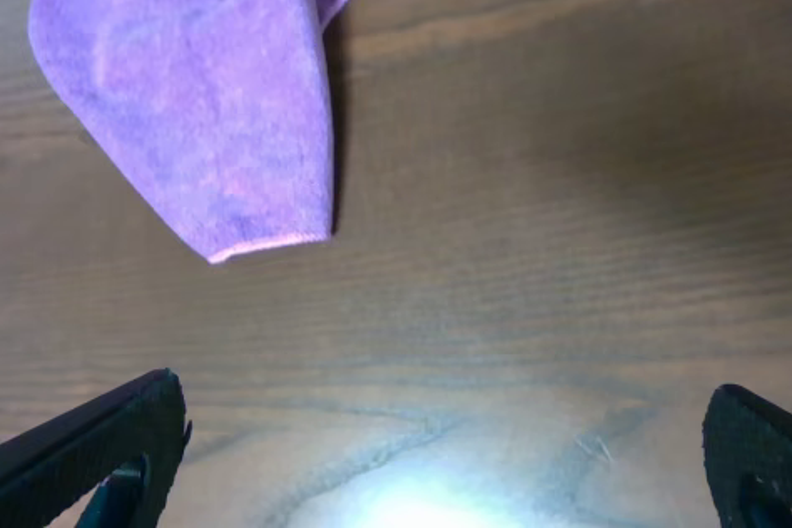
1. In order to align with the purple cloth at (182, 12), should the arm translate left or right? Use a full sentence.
The purple cloth at (182, 12) lies to the gripper's left.
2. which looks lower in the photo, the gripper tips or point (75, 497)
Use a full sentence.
In the photo, point (75, 497) appears lower than the gripper tips.
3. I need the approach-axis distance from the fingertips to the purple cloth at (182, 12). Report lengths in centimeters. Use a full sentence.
The forward offset of the purple cloth at (182, 12) from the gripper's fingertips along the approach axis is 28.1 centimeters.
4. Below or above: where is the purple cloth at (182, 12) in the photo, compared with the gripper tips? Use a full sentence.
In the photo, the purple cloth at (182, 12) is above the gripper tips.
